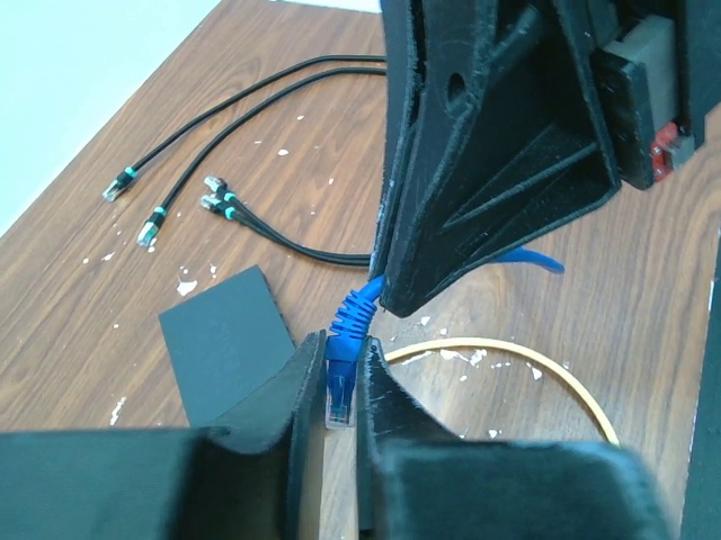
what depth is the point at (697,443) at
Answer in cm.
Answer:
~30.8 centimetres.
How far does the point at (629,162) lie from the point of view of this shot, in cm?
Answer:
~11.8 centimetres.
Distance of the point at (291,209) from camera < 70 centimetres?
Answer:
Yes.
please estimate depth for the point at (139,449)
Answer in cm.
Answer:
~3.2 centimetres.
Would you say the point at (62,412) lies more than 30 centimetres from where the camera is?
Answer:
Yes.
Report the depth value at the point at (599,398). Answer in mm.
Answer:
~329 millimetres.
